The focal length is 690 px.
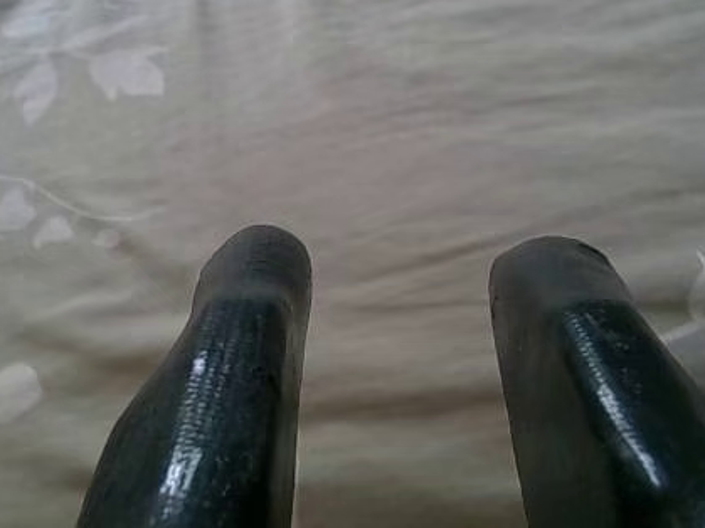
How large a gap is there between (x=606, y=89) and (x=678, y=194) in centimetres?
5.2

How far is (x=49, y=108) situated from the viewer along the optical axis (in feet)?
0.956

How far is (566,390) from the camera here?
0.226 ft

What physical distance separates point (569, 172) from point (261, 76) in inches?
5.20

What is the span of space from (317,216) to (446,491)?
4.06 inches

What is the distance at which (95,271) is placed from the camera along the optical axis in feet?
0.809

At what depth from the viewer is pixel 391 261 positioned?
9.18 inches

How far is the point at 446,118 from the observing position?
0.260 metres

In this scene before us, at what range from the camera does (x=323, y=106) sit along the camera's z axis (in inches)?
10.69

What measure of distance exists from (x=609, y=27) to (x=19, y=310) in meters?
0.252

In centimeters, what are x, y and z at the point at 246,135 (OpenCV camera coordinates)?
(-4.2, -5.2, 26.9)

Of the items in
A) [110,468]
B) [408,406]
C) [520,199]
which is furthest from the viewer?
[520,199]

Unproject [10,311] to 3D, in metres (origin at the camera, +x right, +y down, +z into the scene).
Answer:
(-0.122, 0.017, 0.243)

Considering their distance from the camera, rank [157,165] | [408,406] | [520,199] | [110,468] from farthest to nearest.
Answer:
[157,165]
[520,199]
[408,406]
[110,468]

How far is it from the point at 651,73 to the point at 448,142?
83 millimetres

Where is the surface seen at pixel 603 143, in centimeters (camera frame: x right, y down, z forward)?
(9.0, -4.4, 24.4)

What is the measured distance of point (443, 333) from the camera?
0.716ft

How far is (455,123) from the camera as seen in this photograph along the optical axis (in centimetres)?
25.8

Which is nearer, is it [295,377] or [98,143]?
[295,377]

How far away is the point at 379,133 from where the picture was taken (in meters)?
0.261

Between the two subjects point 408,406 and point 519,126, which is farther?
point 519,126

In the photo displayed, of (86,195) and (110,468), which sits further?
(86,195)
